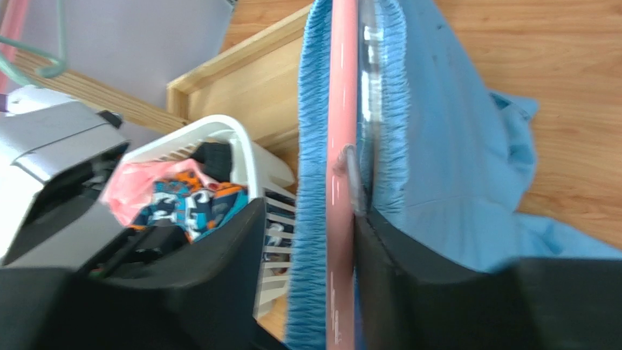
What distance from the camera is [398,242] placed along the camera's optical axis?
9.6 centimetres

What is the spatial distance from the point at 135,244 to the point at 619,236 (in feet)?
1.56

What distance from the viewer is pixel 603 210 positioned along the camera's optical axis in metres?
0.39

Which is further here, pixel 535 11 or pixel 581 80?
pixel 535 11

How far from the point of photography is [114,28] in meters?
0.65

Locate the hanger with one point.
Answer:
(340, 136)

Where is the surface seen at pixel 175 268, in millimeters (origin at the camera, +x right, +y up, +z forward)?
(-30, -21, 78)

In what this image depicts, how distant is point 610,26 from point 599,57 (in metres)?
0.04

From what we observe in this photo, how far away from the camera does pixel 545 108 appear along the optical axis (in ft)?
1.45

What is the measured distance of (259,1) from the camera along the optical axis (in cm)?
77.0

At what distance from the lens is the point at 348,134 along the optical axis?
0.14 m

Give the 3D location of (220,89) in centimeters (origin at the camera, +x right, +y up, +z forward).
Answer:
(-19.9, 18.9, 76.2)

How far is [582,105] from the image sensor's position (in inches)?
16.68

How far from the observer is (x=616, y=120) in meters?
0.40

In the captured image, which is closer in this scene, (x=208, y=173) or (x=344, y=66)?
(x=344, y=66)

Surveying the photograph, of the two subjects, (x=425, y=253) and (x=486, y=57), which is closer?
(x=425, y=253)

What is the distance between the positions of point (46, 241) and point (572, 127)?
0.52m

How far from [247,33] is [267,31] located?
12.5 cm
